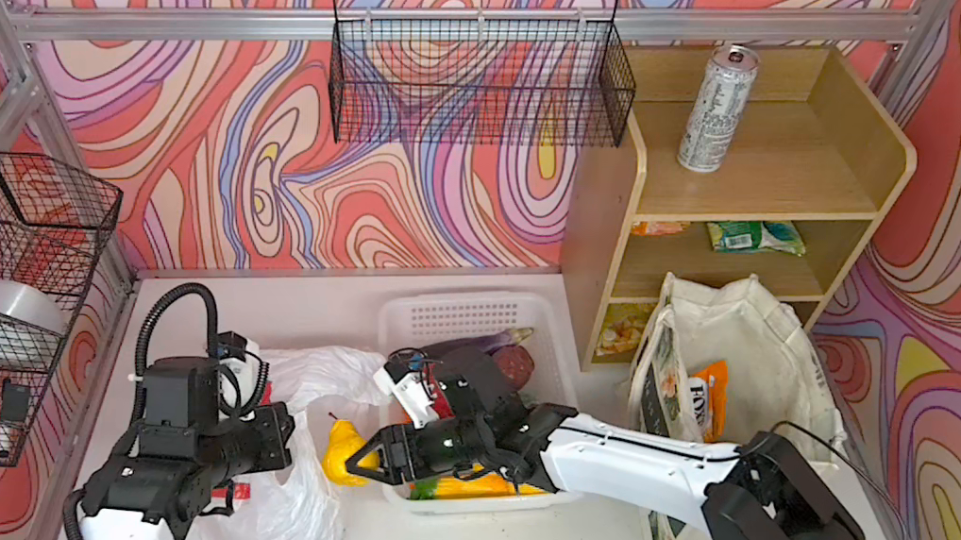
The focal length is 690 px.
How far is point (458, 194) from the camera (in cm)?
117.4
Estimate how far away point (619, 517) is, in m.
0.94
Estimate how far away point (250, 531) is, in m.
0.73
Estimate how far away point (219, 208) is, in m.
1.17
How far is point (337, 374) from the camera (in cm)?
84.5
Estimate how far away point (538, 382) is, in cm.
106.2
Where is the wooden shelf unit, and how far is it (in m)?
(632, 219), 0.864 m
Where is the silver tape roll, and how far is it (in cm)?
(24, 300), 74.9 cm
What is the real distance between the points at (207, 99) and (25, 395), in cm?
51.1
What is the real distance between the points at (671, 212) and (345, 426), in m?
0.49
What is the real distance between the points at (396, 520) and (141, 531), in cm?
47.3
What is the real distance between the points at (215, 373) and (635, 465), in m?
0.38
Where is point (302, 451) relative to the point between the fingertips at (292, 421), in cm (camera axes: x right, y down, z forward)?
1.6, 3.2, -2.3
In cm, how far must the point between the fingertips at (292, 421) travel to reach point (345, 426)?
8.3
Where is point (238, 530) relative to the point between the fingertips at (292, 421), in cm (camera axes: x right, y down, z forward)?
-4.3, 10.6, -7.4
